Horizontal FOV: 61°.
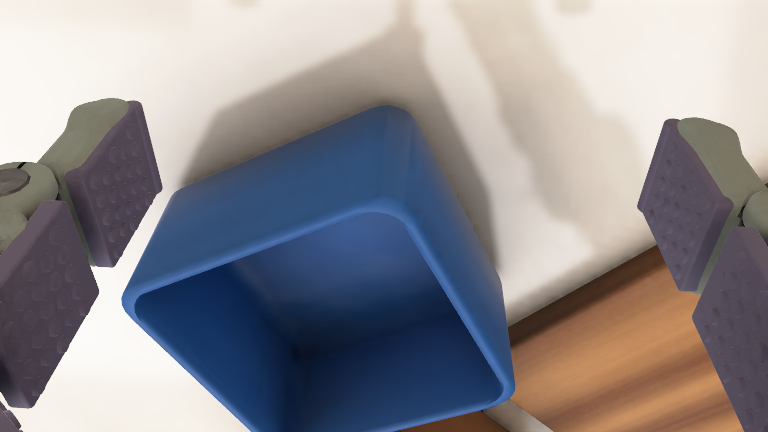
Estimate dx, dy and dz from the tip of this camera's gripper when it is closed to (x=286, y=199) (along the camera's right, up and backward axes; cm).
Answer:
(-2.9, -0.9, -3.2)

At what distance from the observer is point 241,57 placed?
18.6 cm

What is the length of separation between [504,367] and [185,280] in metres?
0.10

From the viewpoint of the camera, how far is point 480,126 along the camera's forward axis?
196 mm

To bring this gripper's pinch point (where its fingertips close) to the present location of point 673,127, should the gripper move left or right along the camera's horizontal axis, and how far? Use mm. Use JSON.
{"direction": "right", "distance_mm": 54}

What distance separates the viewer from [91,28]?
0.18m

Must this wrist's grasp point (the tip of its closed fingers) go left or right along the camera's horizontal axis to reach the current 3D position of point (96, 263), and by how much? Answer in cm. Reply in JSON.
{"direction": "left", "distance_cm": 5.9}

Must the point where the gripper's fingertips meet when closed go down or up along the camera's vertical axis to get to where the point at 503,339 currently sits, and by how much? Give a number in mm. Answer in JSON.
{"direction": "down", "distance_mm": 52}

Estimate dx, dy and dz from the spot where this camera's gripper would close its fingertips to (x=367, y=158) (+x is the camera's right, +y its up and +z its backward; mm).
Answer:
(-7, 1, -28)

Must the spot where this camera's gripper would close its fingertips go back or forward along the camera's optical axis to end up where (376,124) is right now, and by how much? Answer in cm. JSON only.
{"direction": "forward", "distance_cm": 4.1}

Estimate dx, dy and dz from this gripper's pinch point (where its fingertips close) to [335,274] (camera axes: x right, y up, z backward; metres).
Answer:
(-0.021, -0.035, -0.094)

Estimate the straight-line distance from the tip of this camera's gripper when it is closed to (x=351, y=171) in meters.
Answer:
0.03

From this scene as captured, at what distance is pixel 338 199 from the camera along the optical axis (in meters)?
0.16

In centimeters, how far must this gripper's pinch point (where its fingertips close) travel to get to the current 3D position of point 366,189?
2.0

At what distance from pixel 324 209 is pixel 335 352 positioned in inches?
4.16

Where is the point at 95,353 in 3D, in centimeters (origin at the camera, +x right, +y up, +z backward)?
(-12.2, -5.8, -27.4)

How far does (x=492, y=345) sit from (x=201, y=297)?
0.10 m

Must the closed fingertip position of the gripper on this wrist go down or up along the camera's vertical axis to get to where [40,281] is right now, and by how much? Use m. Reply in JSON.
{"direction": "down", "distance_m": 0.024}

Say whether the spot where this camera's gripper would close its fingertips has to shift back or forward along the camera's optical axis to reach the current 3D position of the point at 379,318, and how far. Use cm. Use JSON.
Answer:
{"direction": "forward", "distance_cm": 10.7}

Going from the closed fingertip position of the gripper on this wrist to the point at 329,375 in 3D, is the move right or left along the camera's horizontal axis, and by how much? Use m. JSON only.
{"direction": "left", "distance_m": 0.024}
